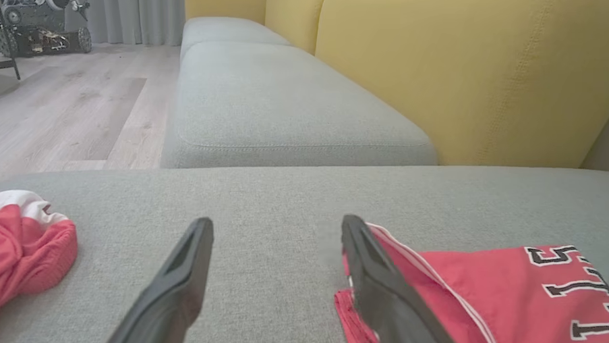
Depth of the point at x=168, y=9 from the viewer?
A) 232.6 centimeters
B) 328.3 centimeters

B)

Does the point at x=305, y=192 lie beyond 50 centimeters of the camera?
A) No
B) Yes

A)

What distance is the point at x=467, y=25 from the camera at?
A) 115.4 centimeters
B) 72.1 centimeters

B)

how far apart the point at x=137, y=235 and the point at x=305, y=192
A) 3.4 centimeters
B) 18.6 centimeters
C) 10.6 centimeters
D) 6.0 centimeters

B)

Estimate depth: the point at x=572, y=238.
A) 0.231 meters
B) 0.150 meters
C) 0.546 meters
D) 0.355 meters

D)

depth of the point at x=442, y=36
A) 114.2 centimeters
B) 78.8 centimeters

B)

